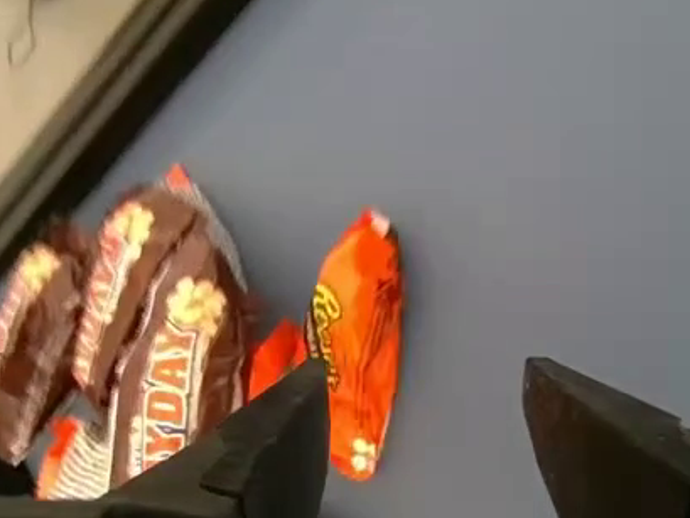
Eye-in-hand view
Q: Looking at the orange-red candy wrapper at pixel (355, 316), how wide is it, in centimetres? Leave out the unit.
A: 2.7
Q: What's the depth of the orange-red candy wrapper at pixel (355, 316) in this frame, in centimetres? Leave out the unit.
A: 15.5
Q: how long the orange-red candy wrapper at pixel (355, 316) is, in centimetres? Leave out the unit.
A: 7.9
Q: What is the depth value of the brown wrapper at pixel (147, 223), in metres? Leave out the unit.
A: 0.179
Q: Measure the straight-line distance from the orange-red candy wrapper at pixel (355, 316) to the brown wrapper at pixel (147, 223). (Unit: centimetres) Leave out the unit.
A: 7.9
